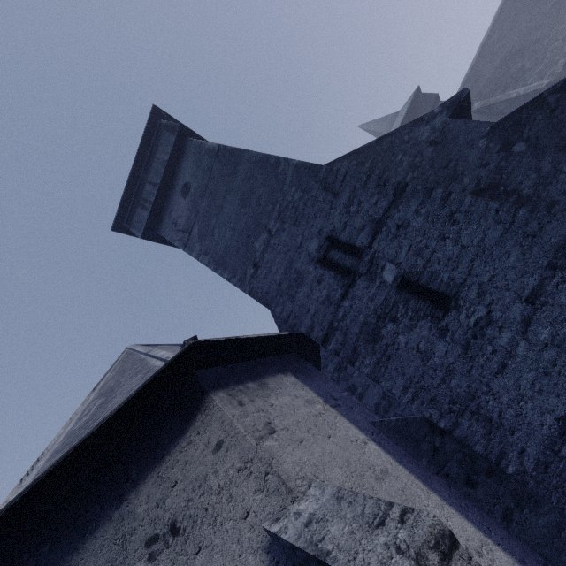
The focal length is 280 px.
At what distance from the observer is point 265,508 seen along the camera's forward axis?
3094mm

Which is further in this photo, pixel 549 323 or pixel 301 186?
pixel 301 186

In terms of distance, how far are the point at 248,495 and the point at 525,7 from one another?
29.4 metres

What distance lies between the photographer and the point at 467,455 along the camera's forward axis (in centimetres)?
443

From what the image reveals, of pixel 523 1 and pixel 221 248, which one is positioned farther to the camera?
pixel 523 1

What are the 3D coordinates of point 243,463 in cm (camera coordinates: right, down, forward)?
(-48, 219, 342)

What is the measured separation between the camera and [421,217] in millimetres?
4738

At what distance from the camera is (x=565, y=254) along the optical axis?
367cm

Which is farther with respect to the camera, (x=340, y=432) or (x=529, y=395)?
(x=340, y=432)

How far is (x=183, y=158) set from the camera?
9125 millimetres

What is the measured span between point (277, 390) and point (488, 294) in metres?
3.60

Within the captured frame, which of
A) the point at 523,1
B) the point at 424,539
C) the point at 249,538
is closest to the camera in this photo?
the point at 424,539

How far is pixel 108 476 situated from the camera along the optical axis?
365cm

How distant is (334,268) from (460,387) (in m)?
2.81

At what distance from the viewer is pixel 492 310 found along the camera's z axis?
4059 mm

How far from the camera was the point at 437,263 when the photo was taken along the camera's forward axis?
453 cm

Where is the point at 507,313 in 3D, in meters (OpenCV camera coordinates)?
(3.13, 0.43, 3.96)

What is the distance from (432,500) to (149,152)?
1169 cm

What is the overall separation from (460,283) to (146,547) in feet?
17.2

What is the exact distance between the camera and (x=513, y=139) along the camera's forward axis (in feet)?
19.7

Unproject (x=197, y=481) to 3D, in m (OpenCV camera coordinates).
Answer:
(-1.03, 2.39, 3.40)

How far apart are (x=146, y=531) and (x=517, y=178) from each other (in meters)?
8.65

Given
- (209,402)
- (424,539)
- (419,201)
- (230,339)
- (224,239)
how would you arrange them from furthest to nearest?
1. (224,239)
2. (419,201)
3. (230,339)
4. (209,402)
5. (424,539)
